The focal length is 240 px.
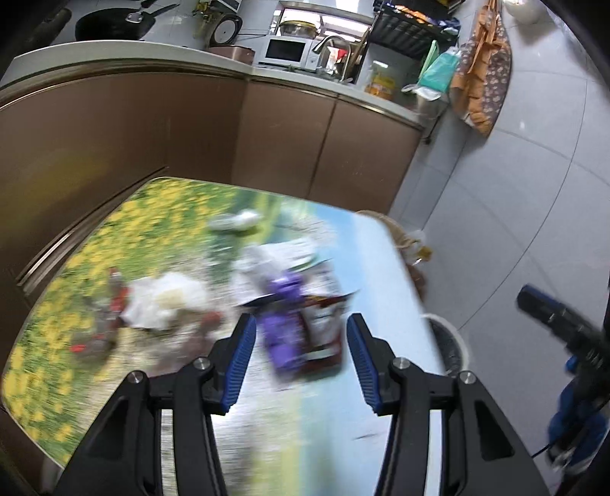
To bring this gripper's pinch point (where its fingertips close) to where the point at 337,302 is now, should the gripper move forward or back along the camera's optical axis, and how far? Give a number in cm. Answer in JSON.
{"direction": "forward", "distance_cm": 12.1}

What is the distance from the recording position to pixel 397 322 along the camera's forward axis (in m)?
0.318

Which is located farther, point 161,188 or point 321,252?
point 161,188

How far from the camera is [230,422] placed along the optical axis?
0.554ft

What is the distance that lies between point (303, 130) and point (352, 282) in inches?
37.12

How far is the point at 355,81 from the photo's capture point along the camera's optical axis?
1.241 metres

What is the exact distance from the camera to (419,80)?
668mm

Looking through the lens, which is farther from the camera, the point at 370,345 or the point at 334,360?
the point at 334,360

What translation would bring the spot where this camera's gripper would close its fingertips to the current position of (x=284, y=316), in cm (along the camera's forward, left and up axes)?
(10.3, 1.7, -2.5)

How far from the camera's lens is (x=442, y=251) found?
84.8cm

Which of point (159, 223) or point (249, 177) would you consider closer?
point (159, 223)

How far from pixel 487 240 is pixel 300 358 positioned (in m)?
0.723

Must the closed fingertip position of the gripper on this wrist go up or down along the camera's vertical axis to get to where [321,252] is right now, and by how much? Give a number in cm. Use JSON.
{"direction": "up", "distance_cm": 4.3}

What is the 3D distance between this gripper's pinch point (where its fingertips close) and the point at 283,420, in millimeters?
132

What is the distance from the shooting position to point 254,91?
92.7 centimetres

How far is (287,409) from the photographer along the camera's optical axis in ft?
0.633

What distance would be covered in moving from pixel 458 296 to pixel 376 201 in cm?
69.9

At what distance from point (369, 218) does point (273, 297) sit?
38.9 centimetres

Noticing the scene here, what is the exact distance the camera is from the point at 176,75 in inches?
17.24

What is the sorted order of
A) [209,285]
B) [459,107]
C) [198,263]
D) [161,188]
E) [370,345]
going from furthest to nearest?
[459,107] > [161,188] > [198,263] > [209,285] > [370,345]

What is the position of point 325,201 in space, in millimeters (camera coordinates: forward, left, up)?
(1249, -125, 303)

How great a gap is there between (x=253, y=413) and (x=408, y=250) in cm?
81.7

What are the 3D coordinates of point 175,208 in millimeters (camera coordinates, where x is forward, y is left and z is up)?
(396, 242, 93)

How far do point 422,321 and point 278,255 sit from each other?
24.9 cm

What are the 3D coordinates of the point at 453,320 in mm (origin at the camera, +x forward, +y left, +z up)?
(662, -518, -215)

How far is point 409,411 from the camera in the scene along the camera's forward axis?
5.3 centimetres

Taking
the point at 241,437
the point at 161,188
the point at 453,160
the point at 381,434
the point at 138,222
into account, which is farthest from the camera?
the point at 453,160
